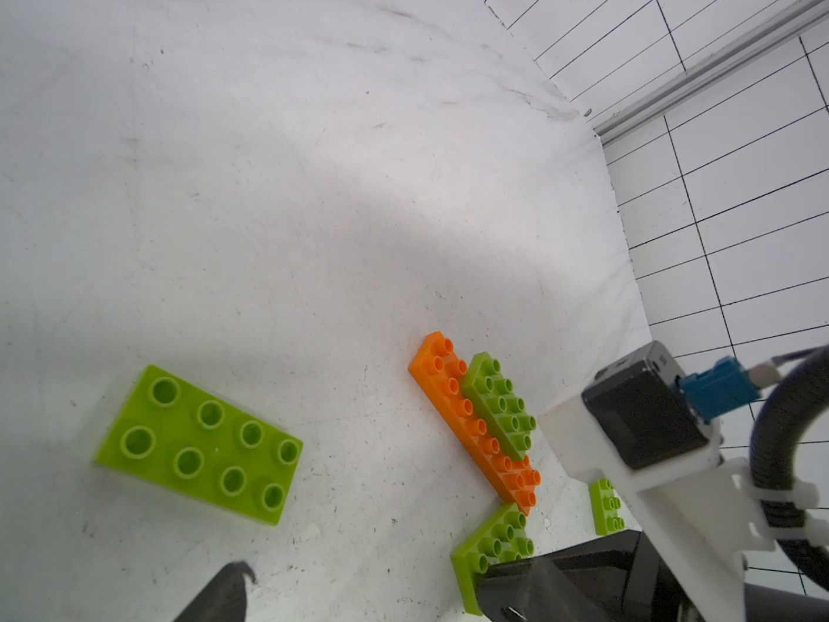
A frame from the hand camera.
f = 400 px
* **the lime-green lego brick located at 182,440 horizontal side vs hand:** Left
* **depth reading for the orange brick located at 436,369:** 225 mm
* **the green brick located at 487,388 side relative to gripper (left/right):** Right
* **the green brick located at 487,388 range from camera:** 236 mm
* **end effector approach distance the lime-green lego brick located at 182,440:** 42 mm
